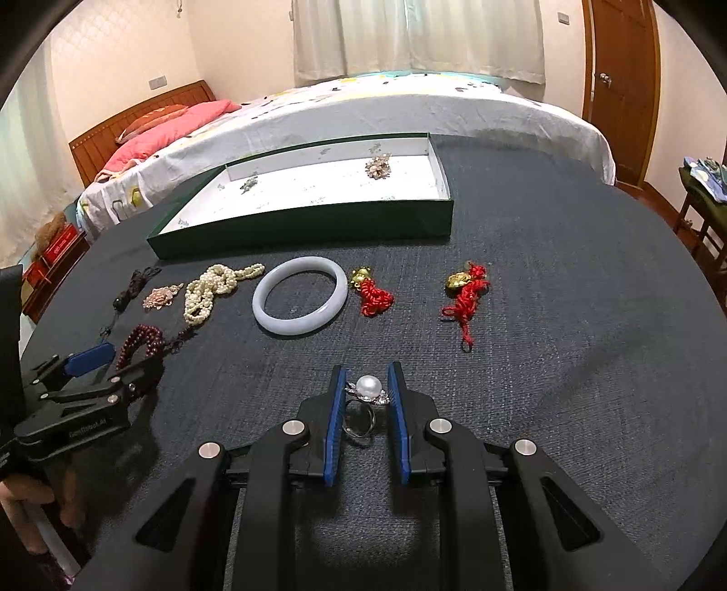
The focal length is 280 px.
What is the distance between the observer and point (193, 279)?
229 millimetres

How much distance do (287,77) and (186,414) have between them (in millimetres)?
2213

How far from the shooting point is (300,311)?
184mm

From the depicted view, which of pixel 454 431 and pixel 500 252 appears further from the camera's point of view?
pixel 500 252

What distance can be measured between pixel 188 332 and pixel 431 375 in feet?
0.59

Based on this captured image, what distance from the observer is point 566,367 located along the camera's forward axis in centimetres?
12.8

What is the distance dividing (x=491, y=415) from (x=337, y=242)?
0.573 ft

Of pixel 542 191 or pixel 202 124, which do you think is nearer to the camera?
pixel 542 191

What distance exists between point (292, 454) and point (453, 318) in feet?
0.41

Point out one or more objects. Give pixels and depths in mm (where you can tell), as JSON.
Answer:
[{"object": "wooden door", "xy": [622, 87]}, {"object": "round table", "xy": [568, 272], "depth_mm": 177}, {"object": "green tray", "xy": [291, 232], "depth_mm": 225}, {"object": "pearl ring", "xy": [366, 391]}, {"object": "bed", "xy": [363, 105], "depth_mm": 456}]

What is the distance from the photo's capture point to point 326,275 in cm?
20.4

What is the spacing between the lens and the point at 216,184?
361 millimetres

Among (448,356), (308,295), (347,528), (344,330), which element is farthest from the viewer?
(308,295)

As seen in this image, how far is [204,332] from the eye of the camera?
0.600 ft

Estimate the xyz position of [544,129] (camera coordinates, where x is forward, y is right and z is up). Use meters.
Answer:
(0.391, 0.354, 0.351)

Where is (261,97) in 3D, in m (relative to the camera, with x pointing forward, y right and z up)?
(1.584, -0.810, 1.585)

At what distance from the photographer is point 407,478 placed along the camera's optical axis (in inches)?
2.40

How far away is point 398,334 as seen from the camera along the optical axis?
0.16 meters
